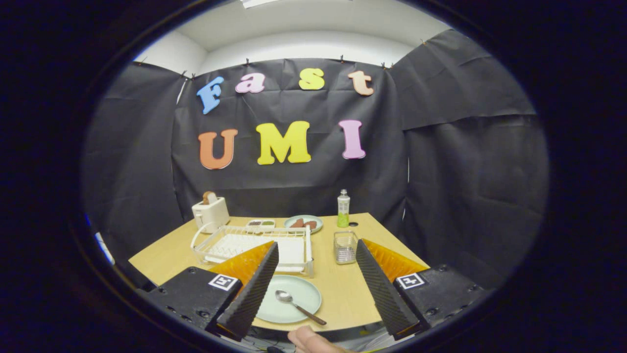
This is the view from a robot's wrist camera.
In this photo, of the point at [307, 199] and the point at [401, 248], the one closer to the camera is the point at [401, 248].
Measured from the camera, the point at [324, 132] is 976 mm away.
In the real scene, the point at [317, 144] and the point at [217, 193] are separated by 781 mm, point to point.
